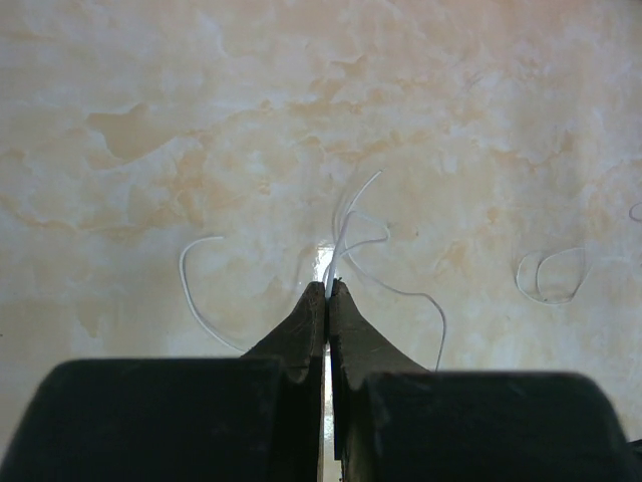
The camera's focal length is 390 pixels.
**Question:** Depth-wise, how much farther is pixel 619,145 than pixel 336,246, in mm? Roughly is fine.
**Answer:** 118 millimeters

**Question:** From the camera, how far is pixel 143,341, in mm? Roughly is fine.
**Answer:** 211 millimeters

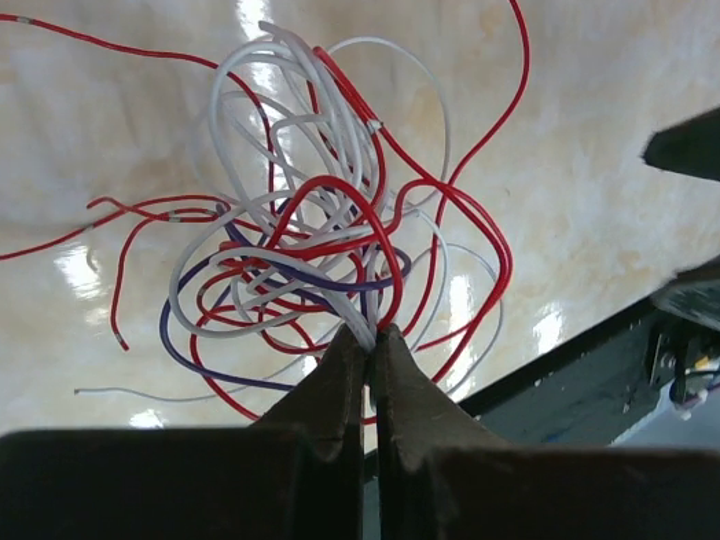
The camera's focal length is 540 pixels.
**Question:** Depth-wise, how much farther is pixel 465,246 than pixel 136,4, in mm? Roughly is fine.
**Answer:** 115 millimeters

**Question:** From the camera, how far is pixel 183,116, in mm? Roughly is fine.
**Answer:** 178 millimeters

